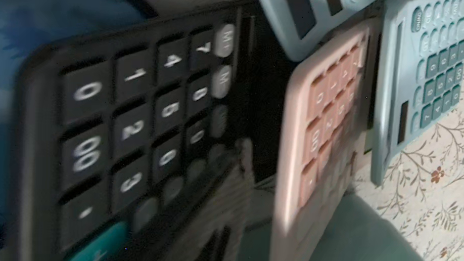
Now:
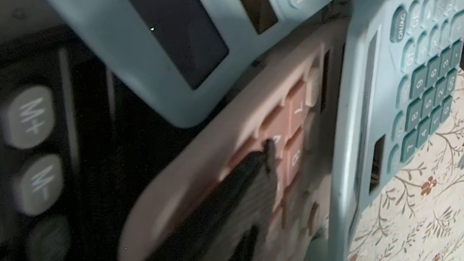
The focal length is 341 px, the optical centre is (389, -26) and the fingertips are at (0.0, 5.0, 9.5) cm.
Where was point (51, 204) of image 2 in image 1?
[225, 95]
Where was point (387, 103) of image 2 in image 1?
[409, 76]
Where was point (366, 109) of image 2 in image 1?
[395, 77]
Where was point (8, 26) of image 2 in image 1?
out of view
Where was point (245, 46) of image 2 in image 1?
[325, 21]
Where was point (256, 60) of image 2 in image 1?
[330, 31]
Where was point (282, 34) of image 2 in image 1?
[345, 17]
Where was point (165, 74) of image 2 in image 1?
[289, 27]
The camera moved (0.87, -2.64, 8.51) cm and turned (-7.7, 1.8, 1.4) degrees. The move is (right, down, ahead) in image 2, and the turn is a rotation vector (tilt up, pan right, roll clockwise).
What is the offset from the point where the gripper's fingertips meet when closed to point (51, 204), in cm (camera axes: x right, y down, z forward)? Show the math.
Same point in image 1: (225, 95)
Lens distortion: small
With the camera's turn undone = (225, 95) rotated by (7.7, -1.8, -1.4) degrees = (221, 51)
Shift in x = 221 - 51 = 170 px
Pixels from centre = 221 - 389 = -168 px
Depth = (focal length * move right - pixels from centre * move ahead) / shift = (341 * 0.87 - (-168) * 8.51) / 170 = (296.67 - (-1429.68)) / 170 = 1726.35 / 170 = 10.2 cm
Right of the camera ≈ -10.1 cm
Down from the camera ≈ 6.5 cm
Offset = (right, down, depth) - fingertips = (-10.1, 6.5, 10.2) - (0.0, 5.0, 9.5) = (-10.1, 1.5, 0.7) cm
Is that point where the fingertips would close? no
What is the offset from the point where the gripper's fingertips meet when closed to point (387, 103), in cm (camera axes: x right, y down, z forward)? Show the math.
Same point in image 1: (409, 76)
Lens distortion: small
With the camera's turn undone = (409, 76) rotated by (7.7, -1.8, -1.4) degrees = (400, 27)
Shift in y = 27 - 103 = -76 px
Pixels from centre = 27 - (-26) = 53 px
Depth = (focal length * move down - pixels from centre * move ahead) / shift = (341 * (-2.64) - 53 * 8.51) / (-76) = (-900.24 - 451.03) / (-76) = -1351.27 / (-76) = 17.8 cm
Right of the camera ≈ -0.1 cm
Down from the camera ≈ 6.3 cm
Offset = (right, down, depth) - fingertips = (-0.1, 6.3, 17.8) - (0.0, 5.0, 9.5) = (-0.1, 1.3, 8.3) cm
Is that point where the fingertips would close? no
